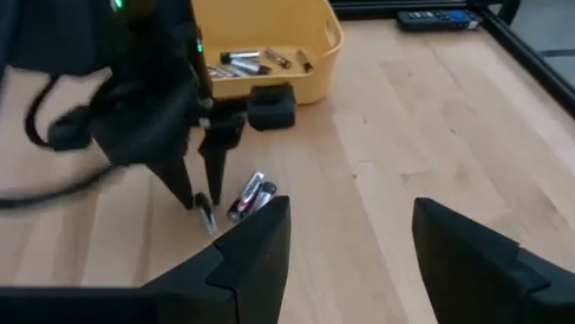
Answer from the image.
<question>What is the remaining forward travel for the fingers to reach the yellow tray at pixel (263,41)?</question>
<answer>42.9 cm from the fingertips.</answer>
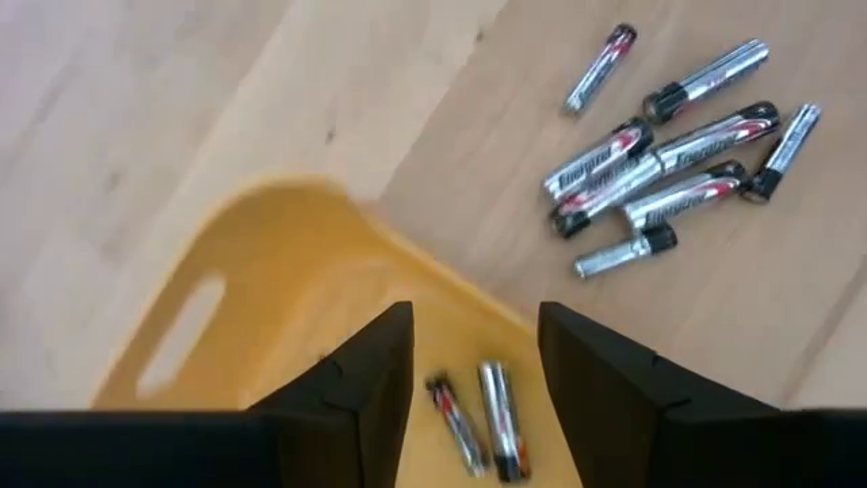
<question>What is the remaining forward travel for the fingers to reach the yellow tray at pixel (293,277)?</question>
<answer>7.6 cm from the fingertips.</answer>
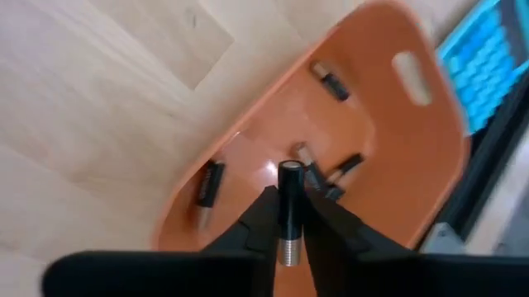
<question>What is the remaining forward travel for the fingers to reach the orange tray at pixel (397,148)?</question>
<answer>12.4 cm from the fingertips.</answer>
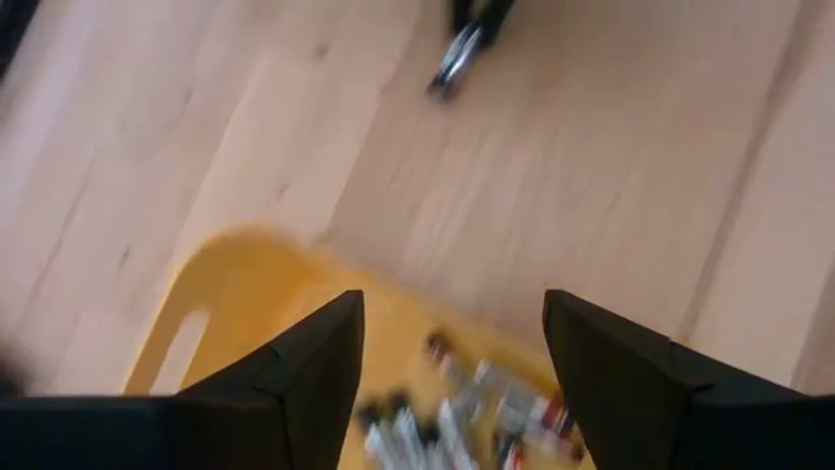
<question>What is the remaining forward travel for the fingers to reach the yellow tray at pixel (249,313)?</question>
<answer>9.4 cm from the fingertips.</answer>
